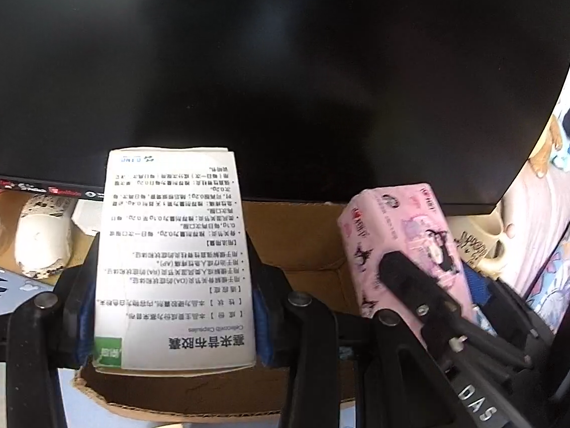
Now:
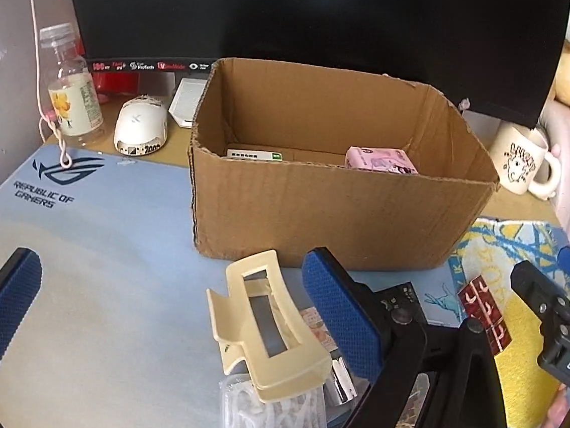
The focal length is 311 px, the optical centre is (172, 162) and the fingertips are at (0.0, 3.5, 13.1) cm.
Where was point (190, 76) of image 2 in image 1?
[88, 200]
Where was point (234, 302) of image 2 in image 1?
out of view
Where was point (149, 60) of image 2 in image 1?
[40, 183]
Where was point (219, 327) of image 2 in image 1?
out of view
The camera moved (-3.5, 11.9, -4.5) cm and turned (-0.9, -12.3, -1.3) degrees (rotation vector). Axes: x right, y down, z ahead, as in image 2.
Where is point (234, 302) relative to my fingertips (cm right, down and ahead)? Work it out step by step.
Match in image 1: out of view, so can't triangulate
Depth by eye ≈ 17.2 cm
Right of the camera ≈ 3.8 cm
Down from the camera ≈ 8.5 cm
From the fingertips = (right, down, depth) - fingertips = (3.8, 8.5, 17.2) - (0.0, 3.5, 13.1) = (3.8, 5.0, 4.1) cm
Would the fingertips close on that exact spot? no
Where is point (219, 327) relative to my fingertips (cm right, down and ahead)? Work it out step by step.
Match in image 1: out of view, so can't triangulate
Depth by eye ≈ 14.5 cm
Right of the camera ≈ 2.5 cm
Down from the camera ≈ 8.7 cm
From the fingertips = (right, down, depth) - fingertips = (2.5, 8.7, 14.5) - (0.0, 3.5, 13.1) = (2.5, 5.2, 1.4) cm
Would the fingertips close on that exact spot? no
